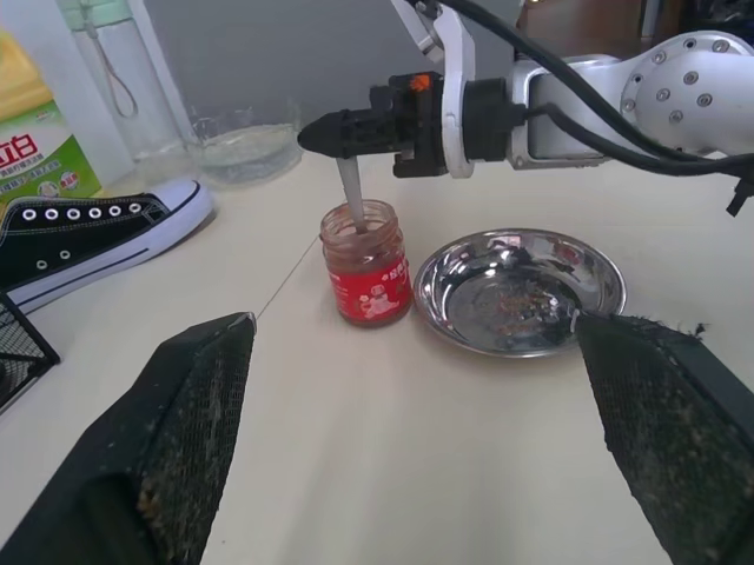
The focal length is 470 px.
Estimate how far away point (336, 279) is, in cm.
34.2
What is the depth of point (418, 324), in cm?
35.2
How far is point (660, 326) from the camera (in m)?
0.076
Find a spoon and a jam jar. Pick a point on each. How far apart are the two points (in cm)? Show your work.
Spoon: pixel (352, 195), depth ≈ 32.2 cm
Jam jar: pixel (366, 263), depth ≈ 32.8 cm
Offset in the image plane ≈ 4.7 cm
Depth offset = 32.8 − 32.2 = 0.6 cm
Distance = √(offset in the image plane² + depth offset²) = √(4.7² + 0.6²) = 4.7 cm
